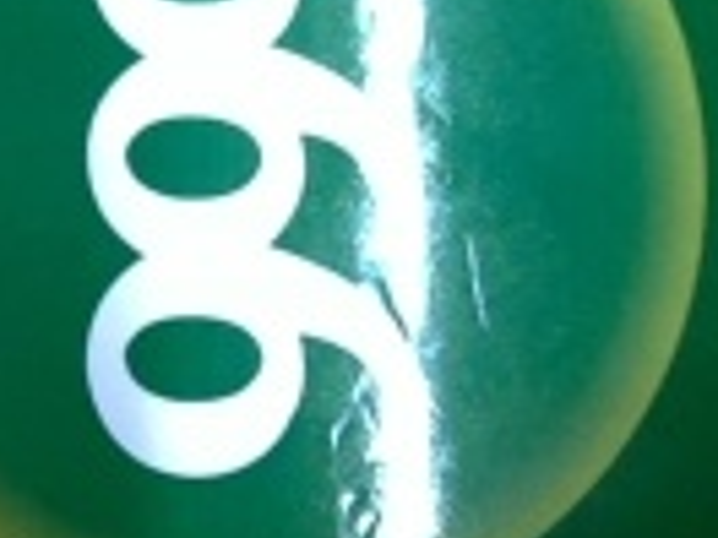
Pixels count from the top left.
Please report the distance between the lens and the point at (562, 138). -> 0.07 m
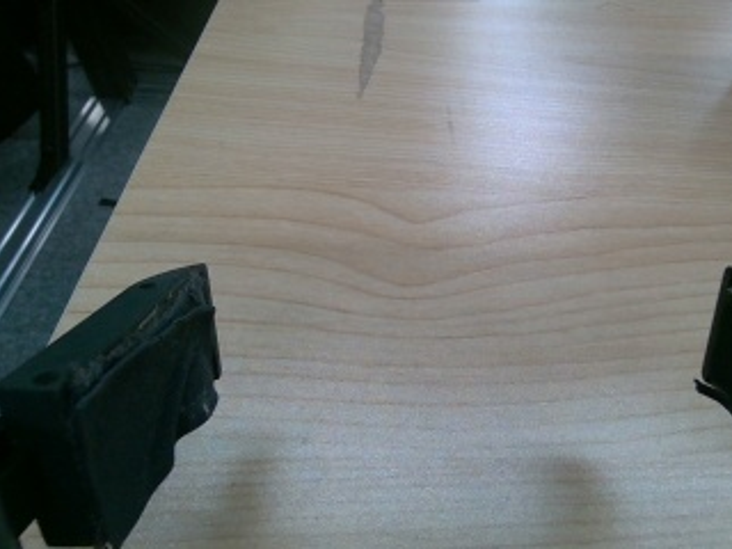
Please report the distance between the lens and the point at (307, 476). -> 0.11 m
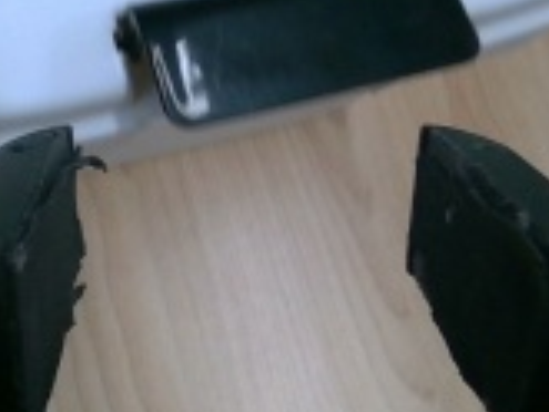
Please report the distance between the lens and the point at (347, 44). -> 0.14 m
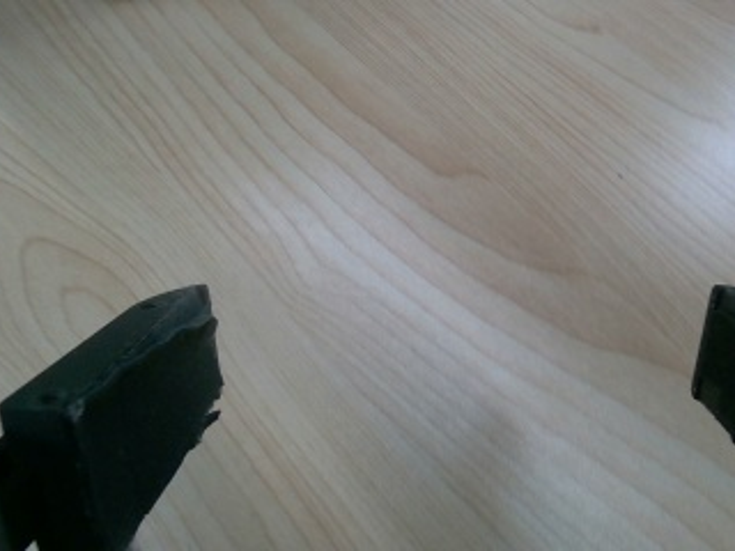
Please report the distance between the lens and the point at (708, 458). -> 0.14 m
